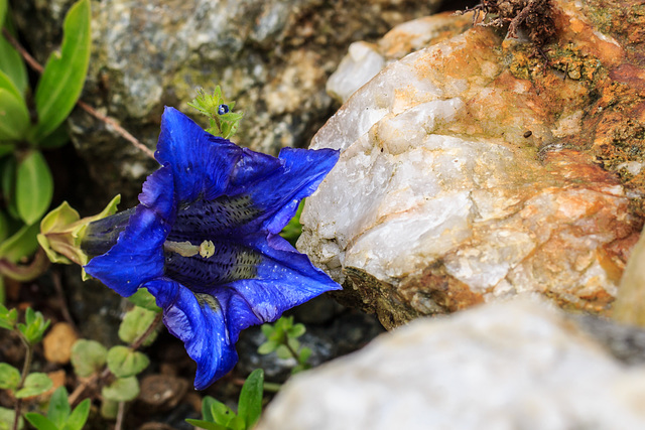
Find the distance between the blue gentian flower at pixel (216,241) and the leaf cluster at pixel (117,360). About 4.4 cm
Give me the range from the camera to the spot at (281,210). About 18.1 cm
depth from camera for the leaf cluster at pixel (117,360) About 21.4 cm
